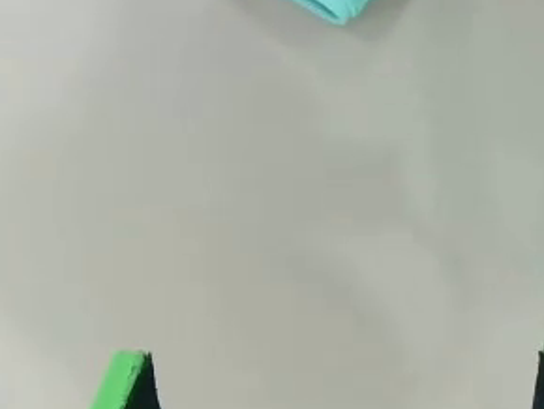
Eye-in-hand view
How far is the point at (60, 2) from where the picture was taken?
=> approx. 31.6 centimeters
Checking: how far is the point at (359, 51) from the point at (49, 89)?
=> approx. 15.0 centimeters
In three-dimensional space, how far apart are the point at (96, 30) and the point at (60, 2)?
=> approx. 2.6 centimeters
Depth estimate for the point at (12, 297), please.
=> approx. 32.7 centimeters
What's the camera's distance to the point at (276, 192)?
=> approx. 30.2 centimeters
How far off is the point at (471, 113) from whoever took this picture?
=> approx. 28.7 centimeters
